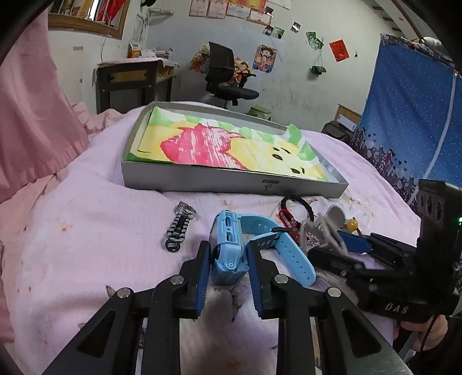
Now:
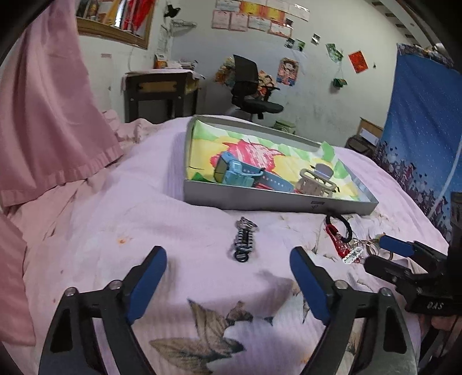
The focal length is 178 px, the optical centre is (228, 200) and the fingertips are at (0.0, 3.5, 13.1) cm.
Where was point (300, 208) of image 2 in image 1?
[249, 188]
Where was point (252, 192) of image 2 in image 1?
[193, 171]
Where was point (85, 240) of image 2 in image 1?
[37, 232]
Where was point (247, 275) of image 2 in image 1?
[174, 266]
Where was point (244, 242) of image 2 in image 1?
[177, 230]
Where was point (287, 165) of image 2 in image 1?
[245, 147]
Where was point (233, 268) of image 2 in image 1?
[161, 258]
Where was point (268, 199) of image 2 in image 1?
[211, 179]
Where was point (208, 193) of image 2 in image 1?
[147, 175]
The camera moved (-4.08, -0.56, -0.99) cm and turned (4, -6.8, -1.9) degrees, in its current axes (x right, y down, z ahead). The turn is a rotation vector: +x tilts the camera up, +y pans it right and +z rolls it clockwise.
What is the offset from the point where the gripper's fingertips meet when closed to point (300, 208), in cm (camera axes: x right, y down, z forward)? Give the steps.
Match in image 1: (249, 188)
Lens distortion: too large to triangulate
Depth by eye ≈ 21.2 cm
Right of the camera ≈ 9.1 cm
Down from the camera ≈ 0.9 cm
From the fingertips = (right, down, depth) - fingertips = (9.1, 0.9, 21.2) - (0.0, 3.5, 13.1) = (9.1, -2.6, 8.1) cm
If I closed now, would that point be between the fingertips? no
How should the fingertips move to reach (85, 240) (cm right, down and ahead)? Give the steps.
Match in image 1: (37, 232)
Lens distortion: too large to triangulate
Depth by eye ≈ 11.8 cm
Right of the camera ≈ -12.7 cm
Down from the camera ≈ 3.6 cm
From the fingertips = (right, down, depth) - fingertips = (-12.7, 3.6, 11.8) - (0.0, 3.5, 13.1) = (-12.7, 0.1, -1.3) cm
If I closed now, would that point be between the fingertips? no
